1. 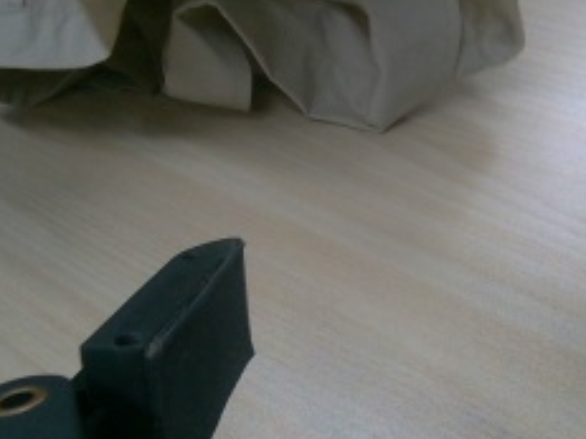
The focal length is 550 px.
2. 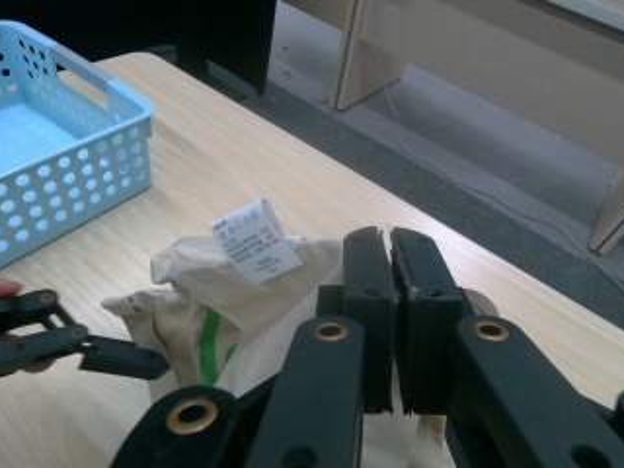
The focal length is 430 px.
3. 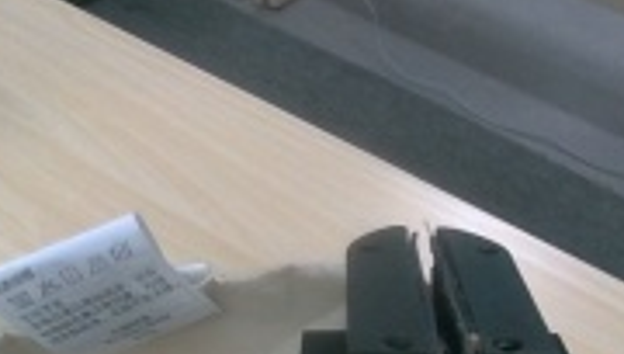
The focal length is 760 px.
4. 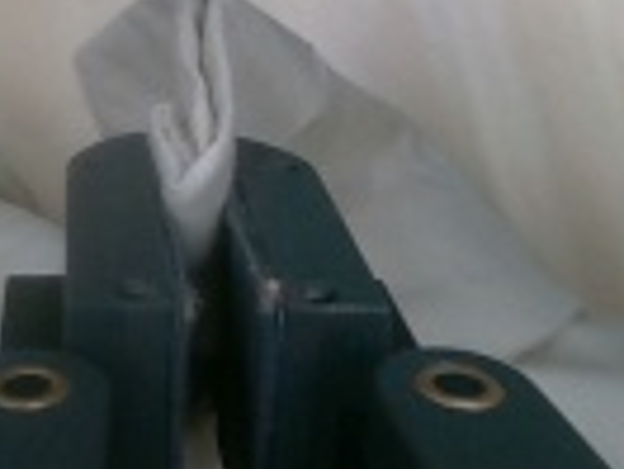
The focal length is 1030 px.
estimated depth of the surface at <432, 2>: 24 cm
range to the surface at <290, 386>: 8 cm
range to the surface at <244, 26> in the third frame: 188 cm
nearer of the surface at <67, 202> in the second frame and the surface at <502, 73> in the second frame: the surface at <67, 202> in the second frame
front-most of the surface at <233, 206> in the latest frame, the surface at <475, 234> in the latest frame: the surface at <233, 206> in the latest frame
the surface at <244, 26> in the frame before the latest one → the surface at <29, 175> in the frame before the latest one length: 150 cm
